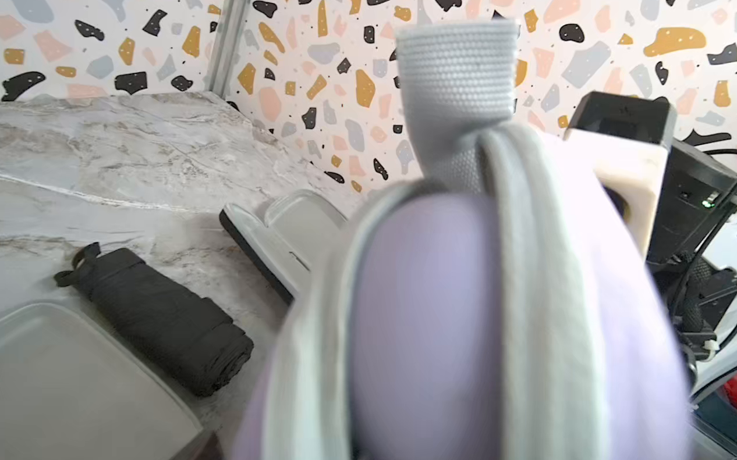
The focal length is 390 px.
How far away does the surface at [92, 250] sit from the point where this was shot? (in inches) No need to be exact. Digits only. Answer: 15
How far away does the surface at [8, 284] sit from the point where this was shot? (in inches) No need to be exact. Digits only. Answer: 14
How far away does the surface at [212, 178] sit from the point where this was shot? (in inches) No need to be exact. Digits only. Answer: 22
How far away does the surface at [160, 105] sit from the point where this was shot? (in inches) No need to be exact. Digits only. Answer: 26
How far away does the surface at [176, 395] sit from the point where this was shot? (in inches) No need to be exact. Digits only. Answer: 13
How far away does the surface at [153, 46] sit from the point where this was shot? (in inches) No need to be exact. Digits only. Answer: 26
